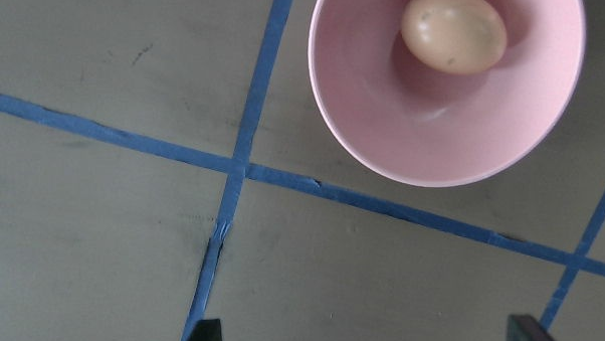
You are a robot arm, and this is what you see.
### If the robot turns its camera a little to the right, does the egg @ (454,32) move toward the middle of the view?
yes

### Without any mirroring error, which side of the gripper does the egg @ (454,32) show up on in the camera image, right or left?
right

